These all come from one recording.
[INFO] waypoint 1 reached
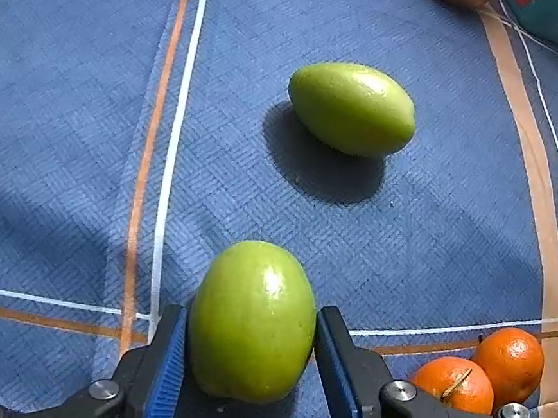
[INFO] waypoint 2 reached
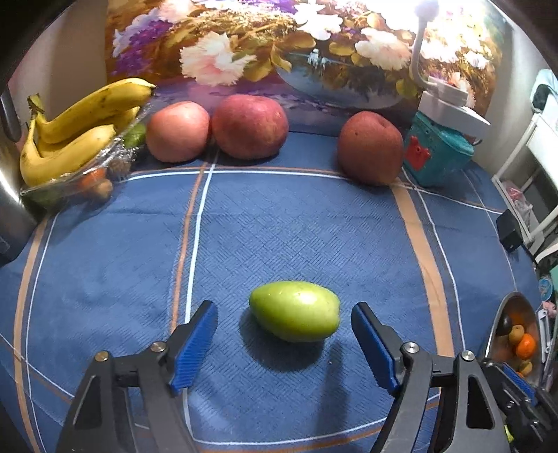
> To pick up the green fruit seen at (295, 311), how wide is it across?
50 mm
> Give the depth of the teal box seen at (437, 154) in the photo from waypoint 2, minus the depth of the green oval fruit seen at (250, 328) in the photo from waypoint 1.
86 mm
